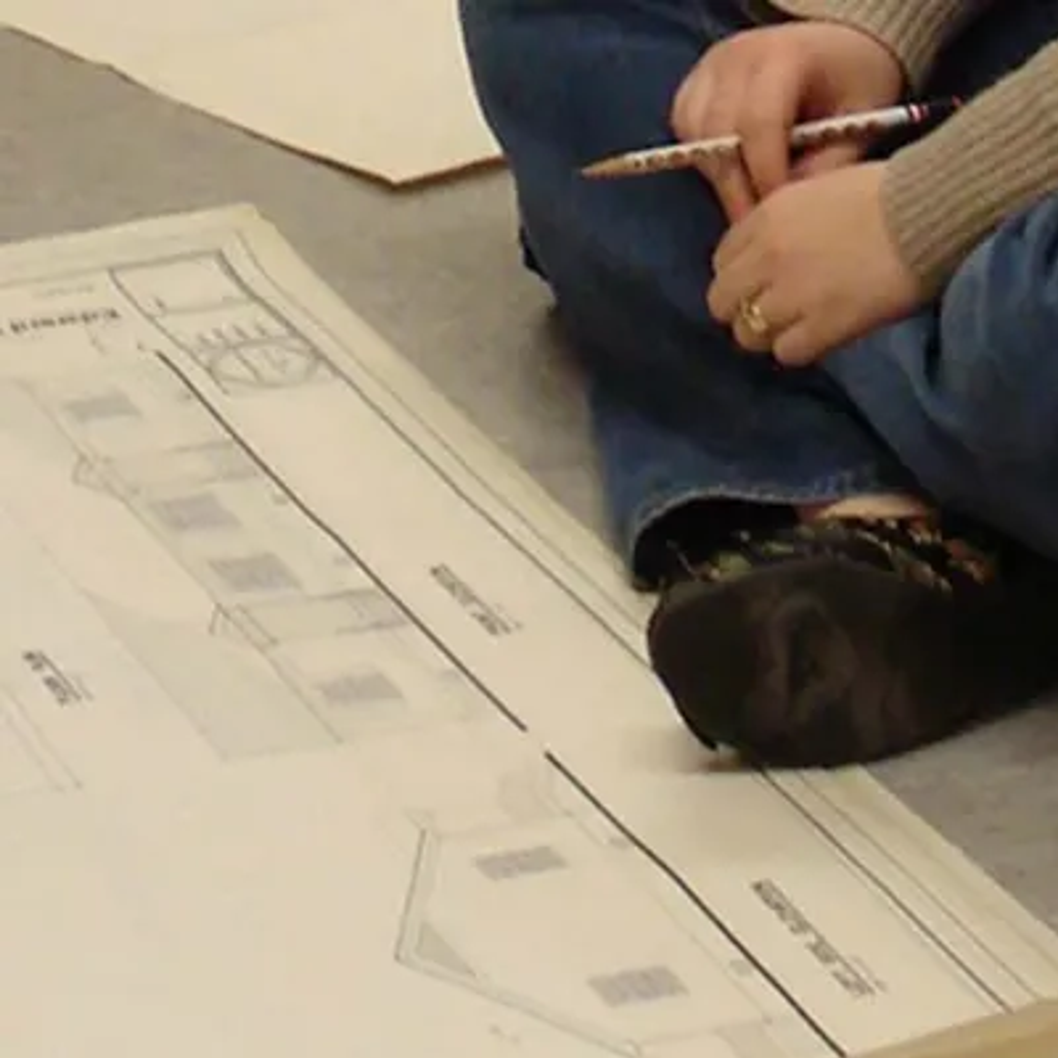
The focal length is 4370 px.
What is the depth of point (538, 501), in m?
1.945
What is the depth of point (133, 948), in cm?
162.1
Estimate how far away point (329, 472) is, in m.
1.950
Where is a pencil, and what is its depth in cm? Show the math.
Location: (797, 138)
Edges: (580, 173), (958, 107)
Span in the image = √((958 - 580)² + (173 - 107)²) = 384 px
Actual span ≈ 16.5 cm
Depth = focal length × actual span / span in the image = 4370 × 16.5 / 384 = 187.8 cm
